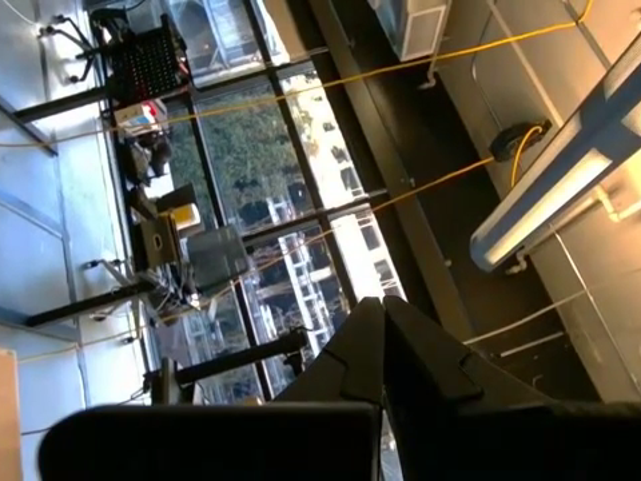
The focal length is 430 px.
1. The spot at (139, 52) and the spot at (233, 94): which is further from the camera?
the spot at (233, 94)
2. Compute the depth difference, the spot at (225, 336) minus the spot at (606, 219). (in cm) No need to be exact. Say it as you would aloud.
eighty-four centimetres
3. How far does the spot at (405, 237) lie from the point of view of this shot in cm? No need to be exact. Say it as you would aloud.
three hundred sixty-five centimetres
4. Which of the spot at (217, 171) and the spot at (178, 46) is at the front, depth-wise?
the spot at (178, 46)
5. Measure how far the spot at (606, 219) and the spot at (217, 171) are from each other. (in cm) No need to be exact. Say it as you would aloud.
three hundred three centimetres
